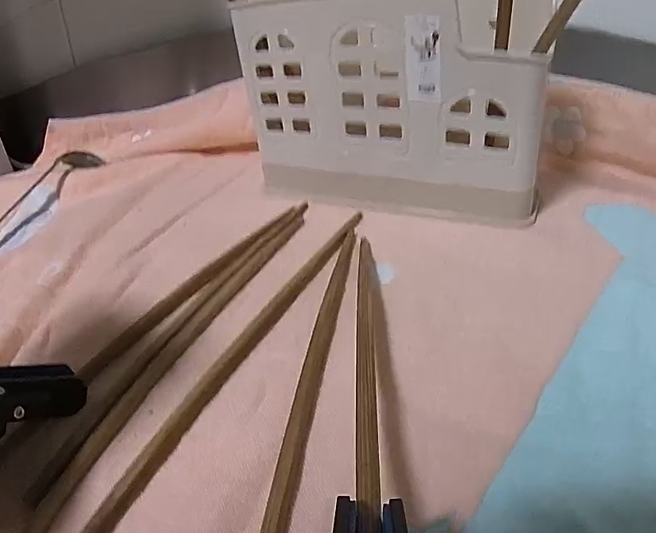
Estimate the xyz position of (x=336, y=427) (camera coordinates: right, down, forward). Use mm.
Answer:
(3, 59, 173)

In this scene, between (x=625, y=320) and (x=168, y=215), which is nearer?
(x=625, y=320)

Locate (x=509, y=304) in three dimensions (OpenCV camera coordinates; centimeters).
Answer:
(8.6, 1.6, 22.3)

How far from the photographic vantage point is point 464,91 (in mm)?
250

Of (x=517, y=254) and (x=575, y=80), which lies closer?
(x=517, y=254)

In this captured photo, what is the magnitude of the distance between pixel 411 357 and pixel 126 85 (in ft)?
1.473

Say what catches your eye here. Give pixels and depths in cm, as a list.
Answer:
- cream house-shaped utensil holder (396, 111): 27.3 cm

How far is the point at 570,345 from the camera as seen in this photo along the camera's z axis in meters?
0.195

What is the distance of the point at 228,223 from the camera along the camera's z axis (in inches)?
12.60

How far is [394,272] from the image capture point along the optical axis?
25.3 centimetres

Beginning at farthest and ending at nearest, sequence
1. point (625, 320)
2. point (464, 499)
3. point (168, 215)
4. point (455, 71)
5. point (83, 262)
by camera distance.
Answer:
point (168, 215) > point (83, 262) > point (455, 71) > point (625, 320) > point (464, 499)

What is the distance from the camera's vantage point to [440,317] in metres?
0.220

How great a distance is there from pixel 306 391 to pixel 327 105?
0.594 ft

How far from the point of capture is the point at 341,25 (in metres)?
0.255

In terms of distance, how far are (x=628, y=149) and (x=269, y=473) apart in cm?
34.4

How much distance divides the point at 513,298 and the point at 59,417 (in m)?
0.223

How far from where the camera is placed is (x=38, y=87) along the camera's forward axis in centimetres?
52.5

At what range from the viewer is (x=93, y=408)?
197 millimetres
